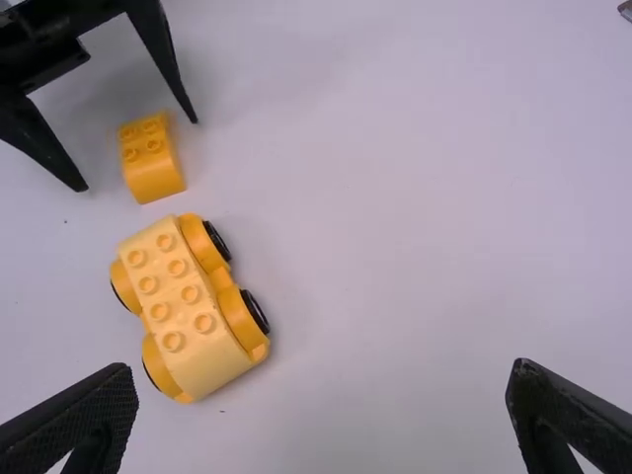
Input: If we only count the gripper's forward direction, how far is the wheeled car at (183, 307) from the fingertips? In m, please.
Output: 0.08 m
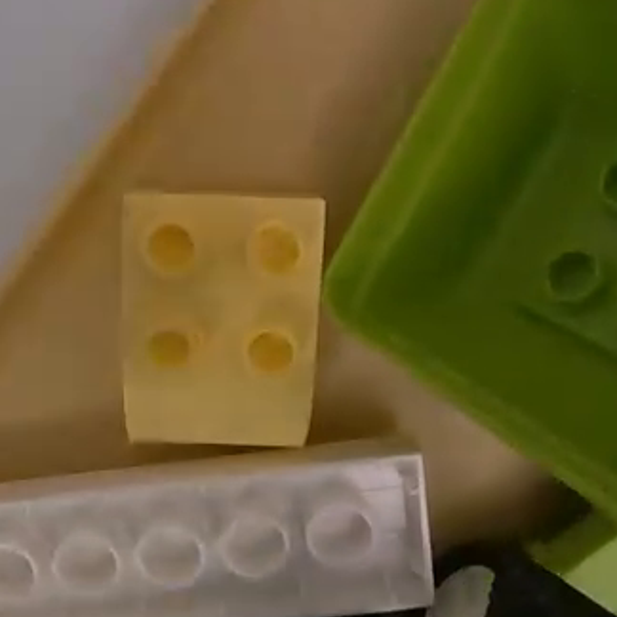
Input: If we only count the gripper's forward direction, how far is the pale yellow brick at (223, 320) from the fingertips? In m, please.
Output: 0.05 m
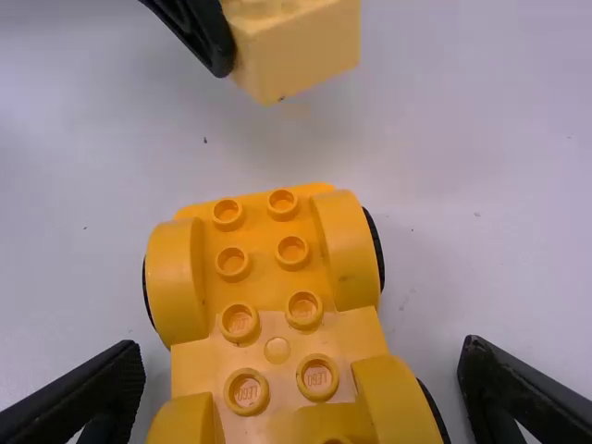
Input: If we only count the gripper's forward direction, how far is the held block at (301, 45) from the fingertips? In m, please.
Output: 0.03 m
